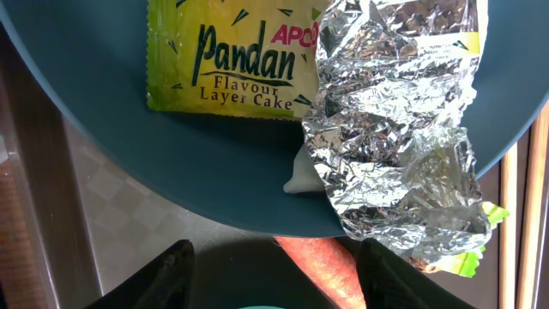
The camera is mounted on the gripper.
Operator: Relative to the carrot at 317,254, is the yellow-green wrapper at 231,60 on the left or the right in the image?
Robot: Left
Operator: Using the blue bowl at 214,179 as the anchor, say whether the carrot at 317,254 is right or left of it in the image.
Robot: Right
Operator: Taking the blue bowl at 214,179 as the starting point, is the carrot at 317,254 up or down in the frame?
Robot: Down
